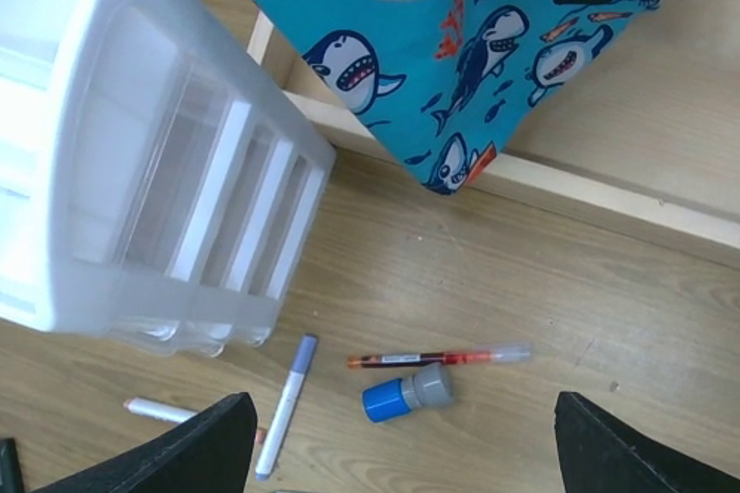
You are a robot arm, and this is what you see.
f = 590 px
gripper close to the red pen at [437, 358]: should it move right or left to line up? right
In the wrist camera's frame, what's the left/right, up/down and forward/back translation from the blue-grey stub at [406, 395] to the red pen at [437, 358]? right 2.3 cm; up 2.7 cm; forward 1.8 cm
